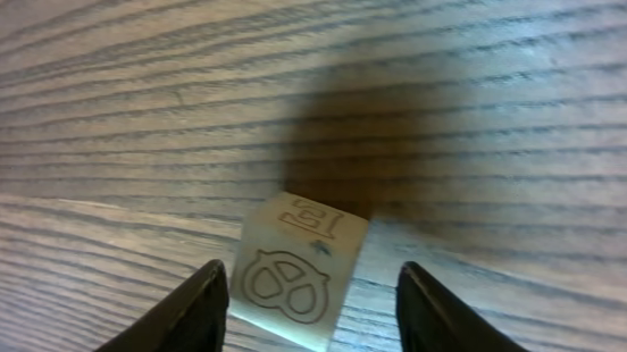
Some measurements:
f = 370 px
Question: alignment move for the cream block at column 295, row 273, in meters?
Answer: left: 0.003, up: 0.005

